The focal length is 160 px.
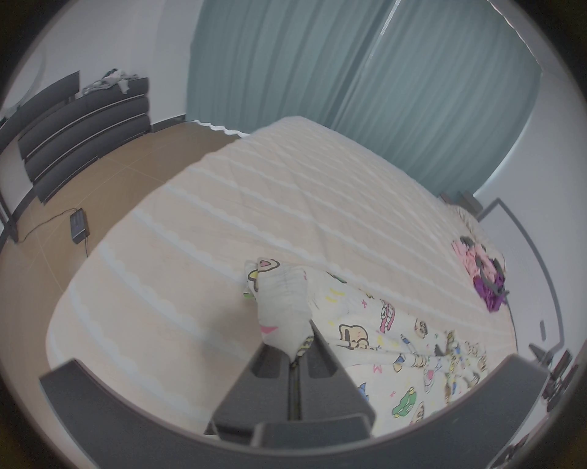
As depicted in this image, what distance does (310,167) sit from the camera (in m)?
0.44

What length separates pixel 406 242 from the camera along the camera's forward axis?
1.211ft

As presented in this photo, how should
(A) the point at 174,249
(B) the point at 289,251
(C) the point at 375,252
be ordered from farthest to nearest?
(C) the point at 375,252, (B) the point at 289,251, (A) the point at 174,249

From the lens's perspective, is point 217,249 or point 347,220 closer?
point 217,249

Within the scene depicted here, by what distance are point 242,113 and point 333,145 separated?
1227mm

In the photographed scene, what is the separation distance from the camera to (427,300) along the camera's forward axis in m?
0.27

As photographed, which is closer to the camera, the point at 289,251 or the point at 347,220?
the point at 289,251

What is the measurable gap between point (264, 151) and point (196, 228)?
1.051ft

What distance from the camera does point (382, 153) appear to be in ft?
4.07

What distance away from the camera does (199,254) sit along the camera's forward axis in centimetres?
18.5

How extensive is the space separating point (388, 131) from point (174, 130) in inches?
81.30

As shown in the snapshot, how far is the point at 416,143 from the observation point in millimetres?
1071

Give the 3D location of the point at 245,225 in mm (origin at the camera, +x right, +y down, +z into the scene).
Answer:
(-72, -15, 237)

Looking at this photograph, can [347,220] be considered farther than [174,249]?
Yes

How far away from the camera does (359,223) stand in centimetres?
34.0

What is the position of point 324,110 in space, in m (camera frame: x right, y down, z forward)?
(0.271, -1.064, 1.130)

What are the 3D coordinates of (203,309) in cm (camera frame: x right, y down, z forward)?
(-9.7, 8.1, 14.8)

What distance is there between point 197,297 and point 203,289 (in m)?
0.01

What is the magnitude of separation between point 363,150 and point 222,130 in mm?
1503

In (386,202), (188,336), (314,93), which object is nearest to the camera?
(188,336)

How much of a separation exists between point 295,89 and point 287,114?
0.24 metres

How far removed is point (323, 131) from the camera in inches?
33.14

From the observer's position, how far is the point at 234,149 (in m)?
0.38
